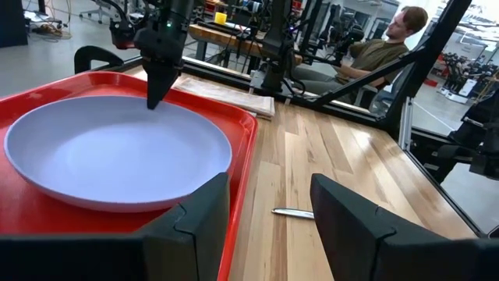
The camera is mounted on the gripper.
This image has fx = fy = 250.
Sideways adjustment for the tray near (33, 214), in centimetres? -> Left 21.8 cm
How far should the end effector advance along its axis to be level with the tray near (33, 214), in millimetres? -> About 104 mm
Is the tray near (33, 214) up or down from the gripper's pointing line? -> Down
